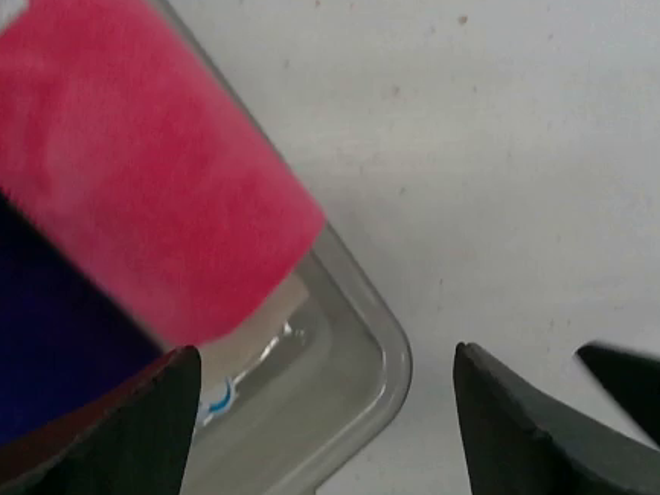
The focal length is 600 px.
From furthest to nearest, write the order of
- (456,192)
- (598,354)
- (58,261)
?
(456,192) > (598,354) > (58,261)

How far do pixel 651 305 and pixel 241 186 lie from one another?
37.9cm

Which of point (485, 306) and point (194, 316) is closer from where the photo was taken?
point (194, 316)

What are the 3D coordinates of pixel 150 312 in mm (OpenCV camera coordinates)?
(-76, 28, 255)

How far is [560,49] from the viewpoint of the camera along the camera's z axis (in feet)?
1.395

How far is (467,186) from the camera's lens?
41.6 cm

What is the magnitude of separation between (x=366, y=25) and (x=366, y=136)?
0.235 feet

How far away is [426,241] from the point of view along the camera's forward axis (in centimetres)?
41.2

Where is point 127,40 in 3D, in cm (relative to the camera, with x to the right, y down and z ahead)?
(-8.0, -8.2, 23.8)

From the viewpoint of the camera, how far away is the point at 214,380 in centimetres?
30.9

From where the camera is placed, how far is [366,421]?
41.2cm

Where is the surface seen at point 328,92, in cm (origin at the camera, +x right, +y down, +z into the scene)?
(-0.1, -10.0, 38.5)

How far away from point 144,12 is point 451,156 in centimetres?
23.2

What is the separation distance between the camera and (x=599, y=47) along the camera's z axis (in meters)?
0.434

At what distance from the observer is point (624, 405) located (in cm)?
27.2

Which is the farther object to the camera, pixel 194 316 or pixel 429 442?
pixel 429 442

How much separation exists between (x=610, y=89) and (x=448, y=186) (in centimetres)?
15.4

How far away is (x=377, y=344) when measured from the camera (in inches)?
16.12

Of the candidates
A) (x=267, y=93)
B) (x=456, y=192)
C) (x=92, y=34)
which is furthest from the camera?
(x=456, y=192)

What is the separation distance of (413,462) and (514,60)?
29.8 centimetres

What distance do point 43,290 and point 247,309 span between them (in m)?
0.087

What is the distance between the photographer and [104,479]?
90 millimetres

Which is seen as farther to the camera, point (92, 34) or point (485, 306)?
point (485, 306)
